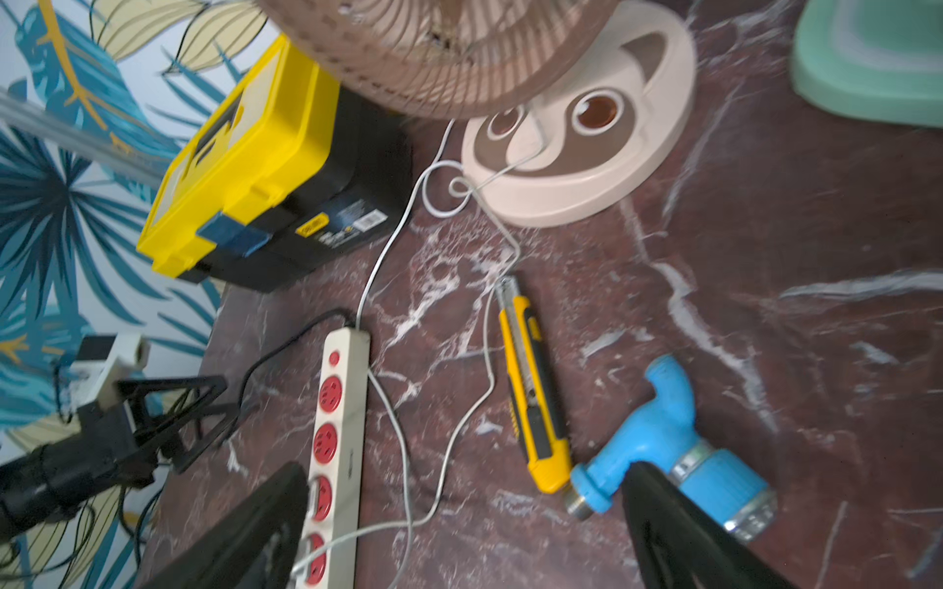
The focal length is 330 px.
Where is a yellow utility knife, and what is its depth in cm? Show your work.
Position in the image: (535, 399)
Opposite edges: (511, 387), (551, 380)
Apparent size = √((551 - 511)² + (387 - 380)²) = 41 px
Actual size ≈ 3.1 cm
Depth = focal length · actual size / apparent size = 330 · 3.1 / 41 = 25.0 cm
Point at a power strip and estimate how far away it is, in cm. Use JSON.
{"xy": [332, 473], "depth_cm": 31.6}
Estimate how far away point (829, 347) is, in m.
0.181
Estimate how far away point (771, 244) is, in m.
0.208
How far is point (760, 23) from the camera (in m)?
0.253
